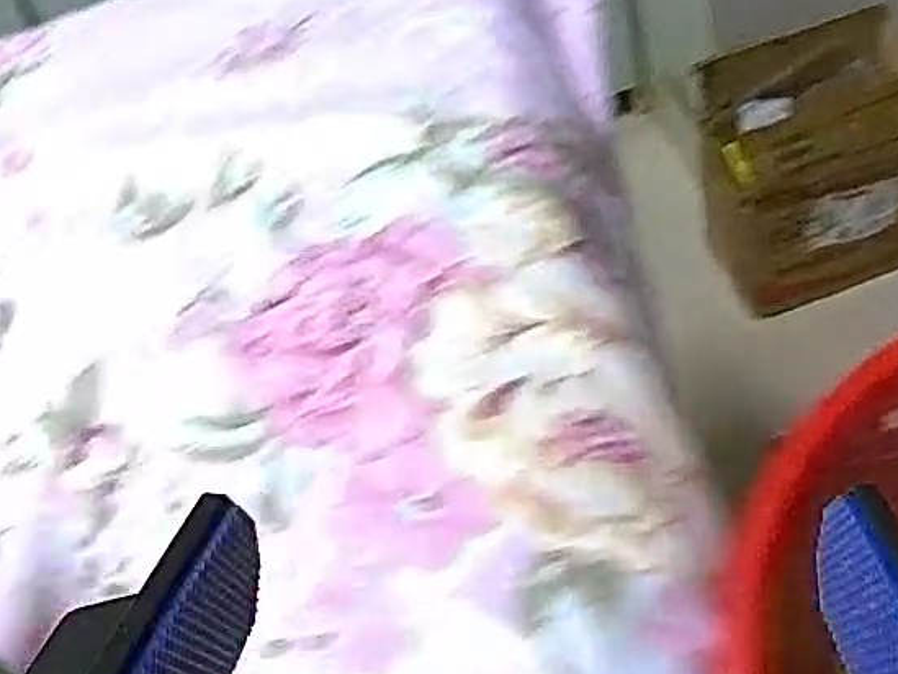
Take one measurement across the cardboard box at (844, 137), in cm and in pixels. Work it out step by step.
True span ~ 29.4 cm
Endpoints: (810, 30), (888, 270)
Span in pixels = sqrt((888 - 810)**2 + (270 - 30)**2) = 252 px
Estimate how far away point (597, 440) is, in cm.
24.4
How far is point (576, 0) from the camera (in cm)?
47.6
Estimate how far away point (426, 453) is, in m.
0.245
